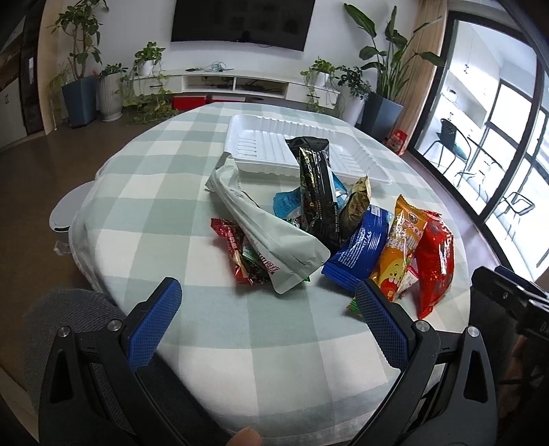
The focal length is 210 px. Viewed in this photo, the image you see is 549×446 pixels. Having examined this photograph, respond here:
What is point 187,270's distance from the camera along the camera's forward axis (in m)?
0.182

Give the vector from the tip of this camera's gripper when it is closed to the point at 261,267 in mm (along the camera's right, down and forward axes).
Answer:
(-5, 6, 48)

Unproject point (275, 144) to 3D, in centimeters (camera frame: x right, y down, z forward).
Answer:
(1.5, -14.7, 39.1)

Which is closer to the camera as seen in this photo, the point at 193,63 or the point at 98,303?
the point at 98,303

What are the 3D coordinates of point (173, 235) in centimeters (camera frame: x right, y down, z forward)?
(-9.9, 1.6, 20.6)

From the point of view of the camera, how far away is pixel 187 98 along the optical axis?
5.879 ft

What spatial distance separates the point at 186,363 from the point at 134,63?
2.409m

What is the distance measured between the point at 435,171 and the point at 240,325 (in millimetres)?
2839

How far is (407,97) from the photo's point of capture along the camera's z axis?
1847 millimetres

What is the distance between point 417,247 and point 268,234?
0.547 ft

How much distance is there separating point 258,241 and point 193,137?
300mm

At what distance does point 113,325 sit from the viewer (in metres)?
0.060

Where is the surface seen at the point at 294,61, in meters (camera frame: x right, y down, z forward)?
(0.287, -1.700, 1.791)

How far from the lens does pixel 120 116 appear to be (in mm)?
1600

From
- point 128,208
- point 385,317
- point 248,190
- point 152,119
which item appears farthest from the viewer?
point 152,119

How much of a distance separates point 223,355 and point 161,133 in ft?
1.354

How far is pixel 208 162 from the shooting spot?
31.3 centimetres

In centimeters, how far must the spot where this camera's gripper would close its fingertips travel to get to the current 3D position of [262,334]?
6.0

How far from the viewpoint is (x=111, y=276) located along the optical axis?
0.525ft

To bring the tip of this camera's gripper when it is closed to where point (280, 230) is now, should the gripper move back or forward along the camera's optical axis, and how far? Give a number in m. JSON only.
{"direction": "forward", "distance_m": 0.043}

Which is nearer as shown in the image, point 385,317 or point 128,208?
point 385,317

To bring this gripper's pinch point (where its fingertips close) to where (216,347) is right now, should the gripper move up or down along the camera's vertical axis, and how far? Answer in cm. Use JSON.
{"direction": "down", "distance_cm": 6.3}

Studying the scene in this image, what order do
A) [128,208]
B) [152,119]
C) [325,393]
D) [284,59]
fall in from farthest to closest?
[284,59]
[152,119]
[128,208]
[325,393]

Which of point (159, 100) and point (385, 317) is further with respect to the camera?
point (159, 100)

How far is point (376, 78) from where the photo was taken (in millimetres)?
1845

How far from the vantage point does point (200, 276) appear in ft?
0.590

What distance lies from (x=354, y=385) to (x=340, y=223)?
0.158 m
